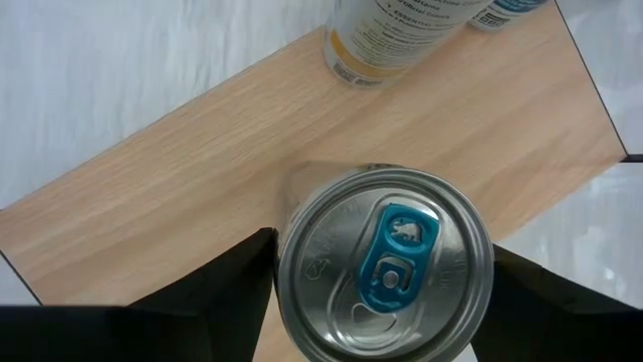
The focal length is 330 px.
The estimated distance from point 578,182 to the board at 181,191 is 28.9 cm.
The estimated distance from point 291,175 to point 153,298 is 16.1 cm.
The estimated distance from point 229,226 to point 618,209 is 35.4 cm.
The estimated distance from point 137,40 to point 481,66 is 25.7 cm.
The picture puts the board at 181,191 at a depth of 21.2 cm.
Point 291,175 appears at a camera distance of 21.9 cm.
